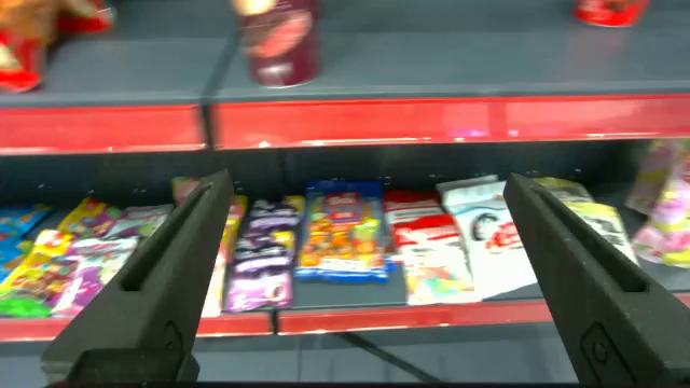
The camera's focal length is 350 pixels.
Need depth of the maroon can seen at 276,21 from the camera. A rough figure will do. Write numbers in words.
Twenty-eight centimetres.
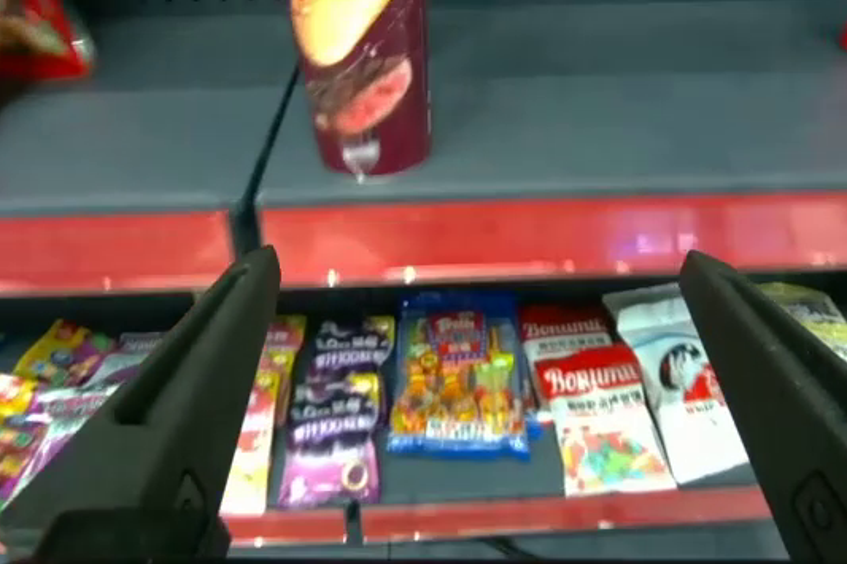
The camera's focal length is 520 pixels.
Need depth of the maroon can seen at 361,32 from the camera. A rough figure will do. Write numbers in words.
Twenty-three centimetres.
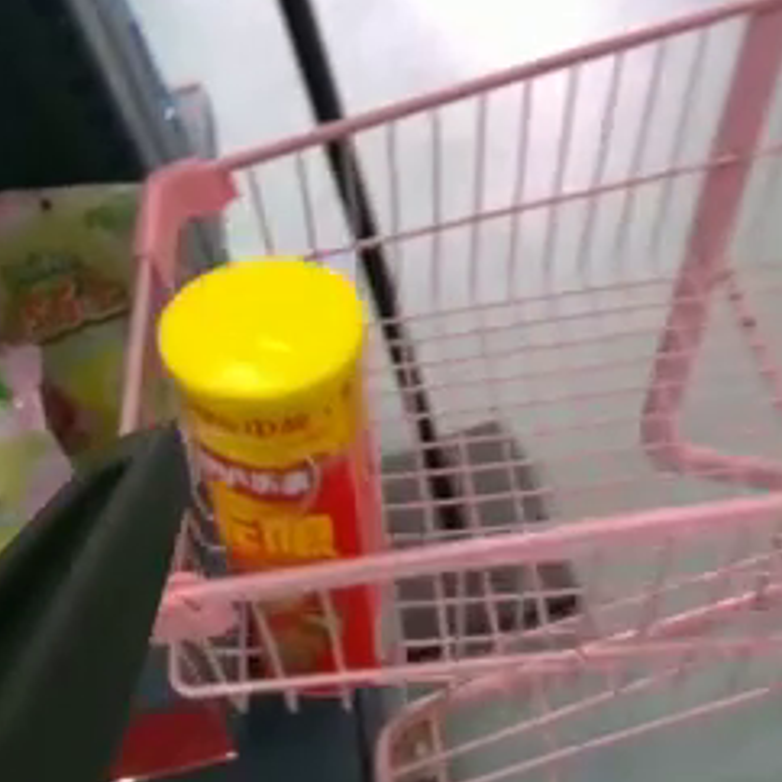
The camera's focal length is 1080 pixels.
Need depth of the yellow lid from the camera. A rough figure will do. Write numbers in words.
Thirty-seven centimetres.
